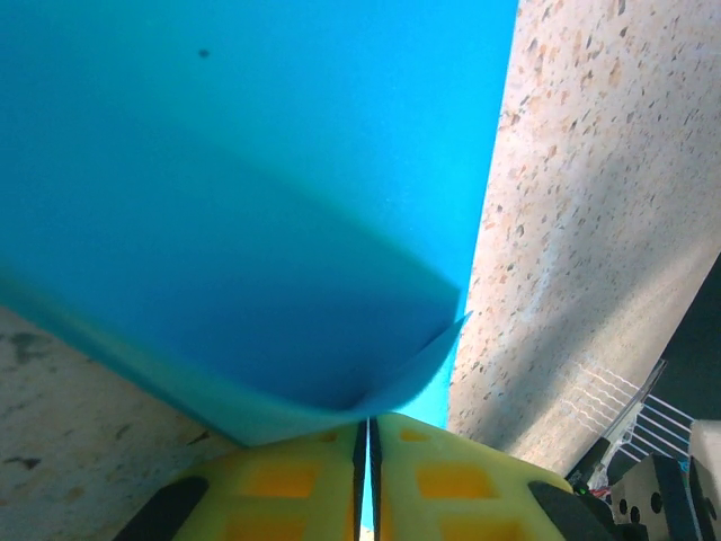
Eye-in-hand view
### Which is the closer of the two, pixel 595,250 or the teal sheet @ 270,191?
The teal sheet @ 270,191

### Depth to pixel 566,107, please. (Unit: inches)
Approximately 3.8 inches

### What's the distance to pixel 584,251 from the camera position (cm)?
Approximately 14.9 centimeters

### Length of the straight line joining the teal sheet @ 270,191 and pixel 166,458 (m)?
Approximately 0.041 meters

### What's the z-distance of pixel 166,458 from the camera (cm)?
Approximately 6.2 centimeters

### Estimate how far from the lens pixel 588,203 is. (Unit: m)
Approximately 0.131 meters

